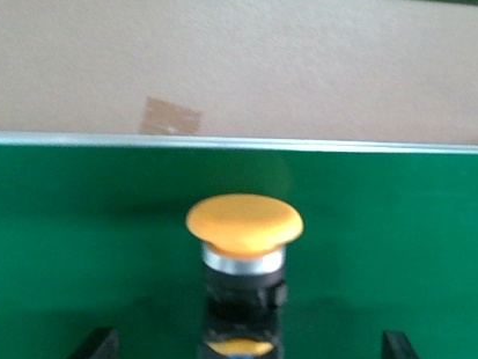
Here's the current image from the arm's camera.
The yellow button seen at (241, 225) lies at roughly 151 millimeters from the camera.
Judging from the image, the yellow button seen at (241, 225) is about 40 millimeters long.
